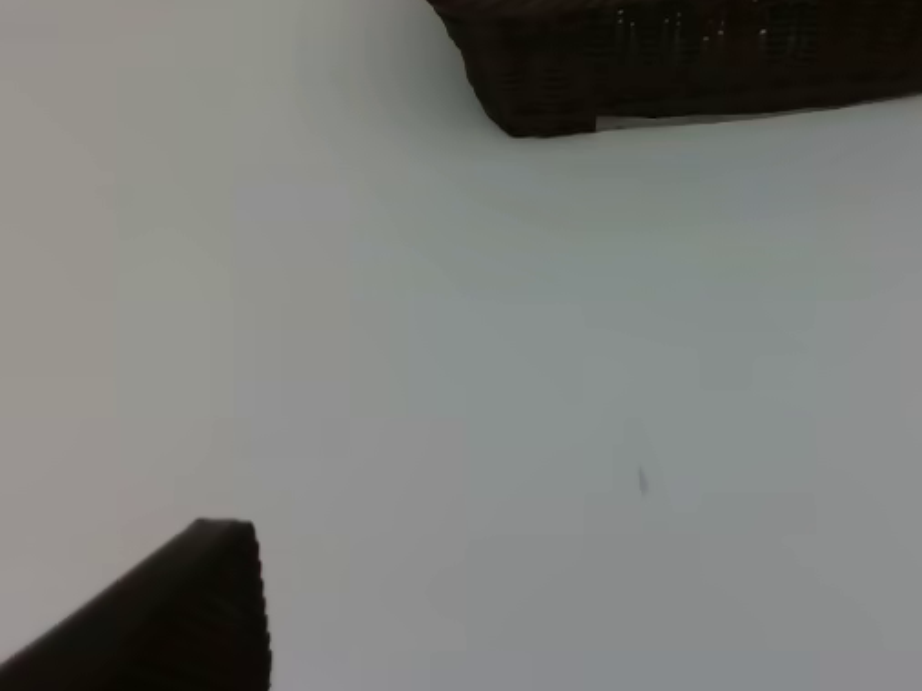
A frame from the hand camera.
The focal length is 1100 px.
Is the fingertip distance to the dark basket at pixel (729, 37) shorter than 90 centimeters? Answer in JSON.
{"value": true}

